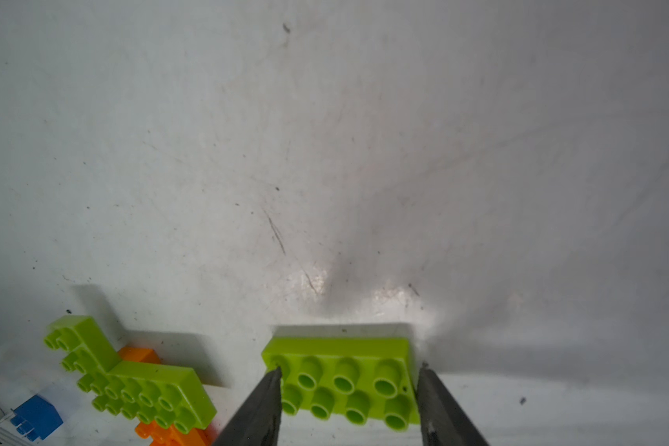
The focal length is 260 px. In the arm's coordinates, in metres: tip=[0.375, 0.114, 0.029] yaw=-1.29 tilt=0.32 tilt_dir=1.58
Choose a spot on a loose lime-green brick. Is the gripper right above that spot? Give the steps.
Loose lime-green brick: at (350, 350)
Where the gripper would land: (355, 381)
Error right in the picture ≈ -0.003 m
Error up in the picture ≈ 0.008 m
Picture right, in the arm's axes = (cos(yaw), sin(yaw)) = (cos(-1.29), sin(-1.29)) = (0.277, -0.961)
Picture up, in the arm's axes = (-sin(yaw), cos(yaw)) = (0.961, 0.277)
Move = error right × picture right + error up × picture up = -0.003 × (0.277, -0.961) + 0.008 × (0.961, 0.277) = (0.007, 0.005) m
New position = tip + move = (0.375, 0.114) + (0.007, 0.005) = (0.382, 0.119) m
Length of the move = √(0.007² + 0.005²) = 0.009 m
Lined up (within 0.02 m)? 0.009 < 0.02, so yes
